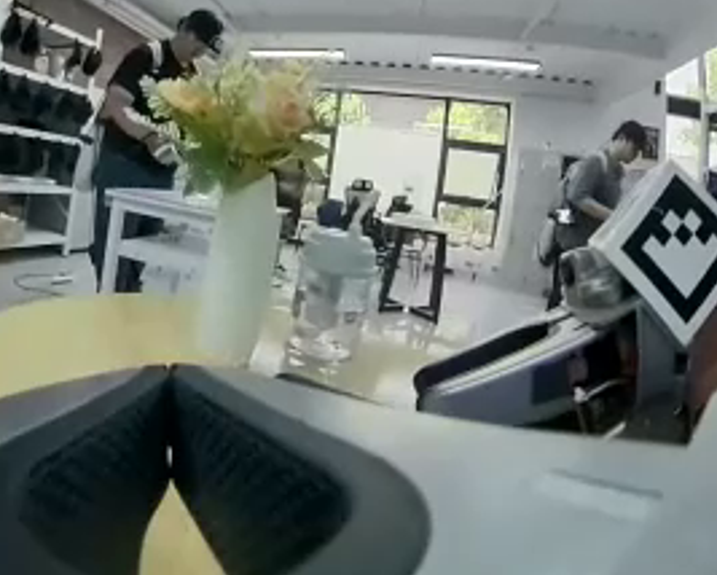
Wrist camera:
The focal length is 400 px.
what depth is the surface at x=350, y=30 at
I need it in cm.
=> 433.8cm
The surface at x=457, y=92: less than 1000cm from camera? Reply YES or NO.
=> YES
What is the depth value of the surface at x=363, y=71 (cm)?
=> 554.3cm
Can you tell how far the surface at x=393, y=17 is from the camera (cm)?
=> 425.5cm
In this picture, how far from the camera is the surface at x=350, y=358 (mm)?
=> 528mm
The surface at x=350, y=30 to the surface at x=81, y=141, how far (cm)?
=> 340.4cm
